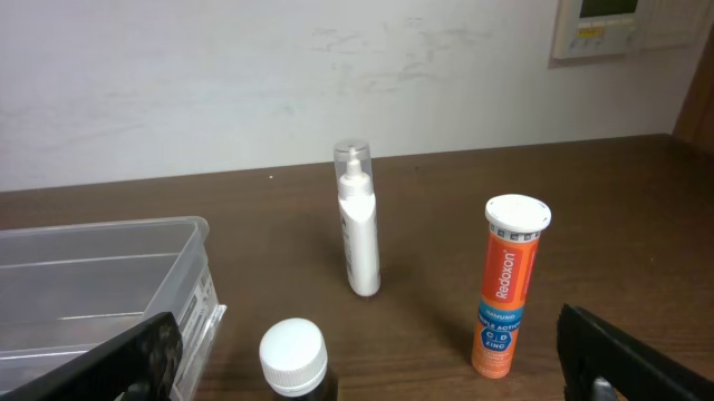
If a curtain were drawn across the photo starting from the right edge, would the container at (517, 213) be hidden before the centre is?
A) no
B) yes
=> B)
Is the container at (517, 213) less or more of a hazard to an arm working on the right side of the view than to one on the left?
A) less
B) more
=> B)
